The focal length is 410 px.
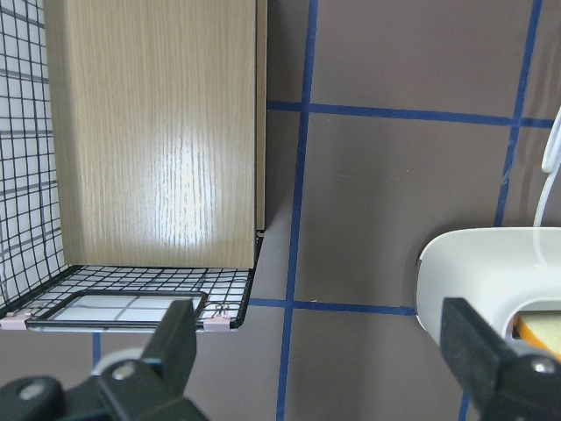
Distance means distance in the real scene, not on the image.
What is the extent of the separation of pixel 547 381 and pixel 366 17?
1.448 feet

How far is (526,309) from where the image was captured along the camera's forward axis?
0.390 m

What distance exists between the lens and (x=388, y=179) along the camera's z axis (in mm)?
479

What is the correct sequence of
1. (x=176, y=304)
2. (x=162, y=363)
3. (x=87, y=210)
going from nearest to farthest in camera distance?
(x=162, y=363), (x=176, y=304), (x=87, y=210)

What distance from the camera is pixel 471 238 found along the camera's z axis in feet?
1.518

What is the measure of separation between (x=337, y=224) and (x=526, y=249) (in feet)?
0.671

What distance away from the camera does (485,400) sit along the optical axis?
114 mm

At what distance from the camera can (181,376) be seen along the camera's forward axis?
123 millimetres

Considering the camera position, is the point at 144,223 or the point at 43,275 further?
the point at 43,275

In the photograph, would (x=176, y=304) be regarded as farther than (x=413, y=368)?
No

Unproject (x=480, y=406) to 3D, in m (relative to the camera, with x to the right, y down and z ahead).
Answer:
(0.056, 0.056, 0.116)

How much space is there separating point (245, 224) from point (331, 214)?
118 mm

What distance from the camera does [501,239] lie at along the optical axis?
456 millimetres

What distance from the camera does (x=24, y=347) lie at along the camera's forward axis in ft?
1.666

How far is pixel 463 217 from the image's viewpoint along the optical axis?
483mm

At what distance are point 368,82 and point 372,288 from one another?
24.4cm

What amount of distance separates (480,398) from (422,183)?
0.388 metres

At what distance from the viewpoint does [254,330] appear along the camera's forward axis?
0.502 meters

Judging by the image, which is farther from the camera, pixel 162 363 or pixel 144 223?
pixel 144 223

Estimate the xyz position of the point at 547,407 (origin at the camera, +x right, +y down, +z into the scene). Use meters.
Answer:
(0.060, 0.045, 0.092)

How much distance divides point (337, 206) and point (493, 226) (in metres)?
0.188

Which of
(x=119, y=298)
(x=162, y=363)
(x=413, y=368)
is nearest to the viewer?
(x=162, y=363)

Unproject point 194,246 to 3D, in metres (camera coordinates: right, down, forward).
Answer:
(-0.092, 0.038, 0.414)
